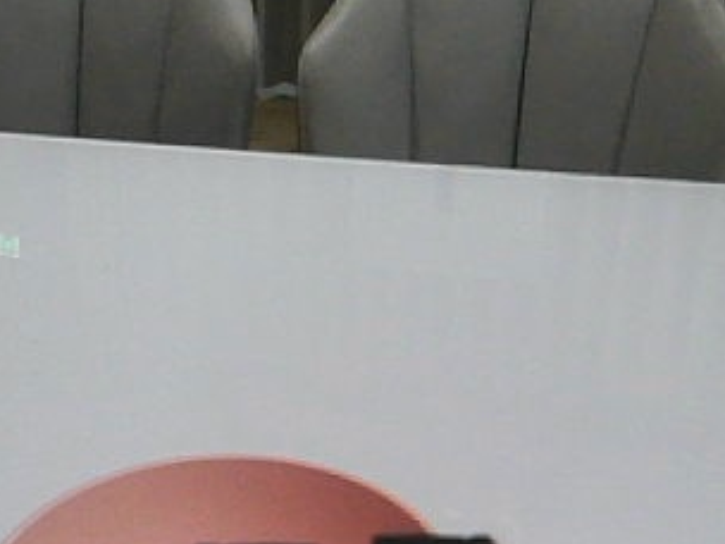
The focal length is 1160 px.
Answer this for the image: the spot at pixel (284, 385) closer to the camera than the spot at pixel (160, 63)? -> yes
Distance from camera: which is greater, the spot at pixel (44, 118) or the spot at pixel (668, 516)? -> the spot at pixel (44, 118)
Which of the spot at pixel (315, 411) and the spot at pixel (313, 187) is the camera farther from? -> the spot at pixel (313, 187)
